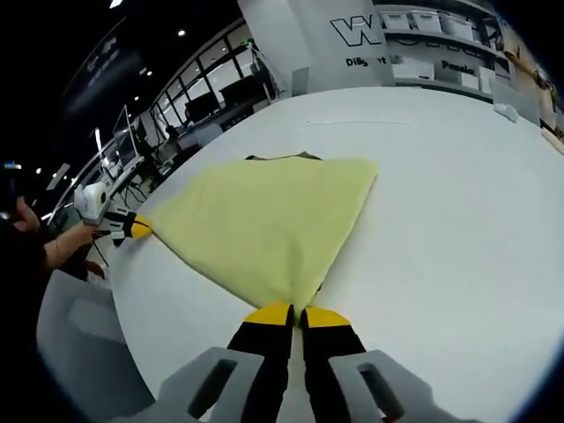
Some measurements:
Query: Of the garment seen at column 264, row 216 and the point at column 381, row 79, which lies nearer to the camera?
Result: The garment seen at column 264, row 216.
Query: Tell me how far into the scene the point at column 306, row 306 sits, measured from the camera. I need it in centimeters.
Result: 12.2 cm.
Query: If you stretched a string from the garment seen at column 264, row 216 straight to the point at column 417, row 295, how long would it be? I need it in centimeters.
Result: 16.6 cm.
